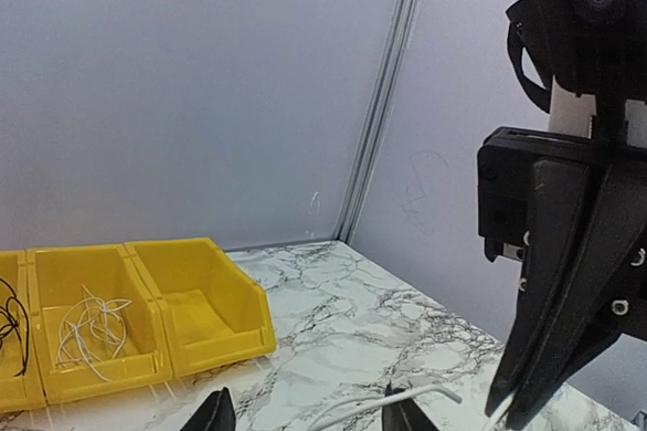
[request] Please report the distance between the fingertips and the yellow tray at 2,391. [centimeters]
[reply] It measures 28.2 cm.
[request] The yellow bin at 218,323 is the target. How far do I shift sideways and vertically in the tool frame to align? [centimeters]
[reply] The alignment correction needed for the yellow bin at 218,323 in the gripper's own frame is 11.0 cm to the left and 22.1 cm down.
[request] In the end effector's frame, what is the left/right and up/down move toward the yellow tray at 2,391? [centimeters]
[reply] The sideways and vertical offset from the gripper's axis to the yellow tray at 2,391 is 24.2 cm to the left and 12.8 cm down.
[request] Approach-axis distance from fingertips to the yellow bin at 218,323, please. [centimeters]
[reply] Roughly 28.4 cm.
